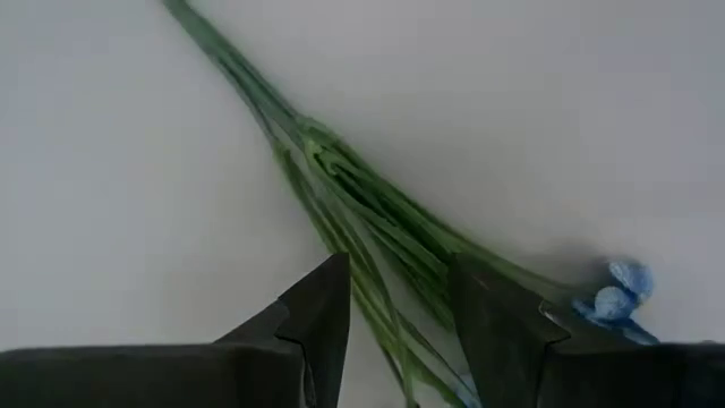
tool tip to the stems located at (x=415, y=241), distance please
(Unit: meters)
Around 0.012 meters

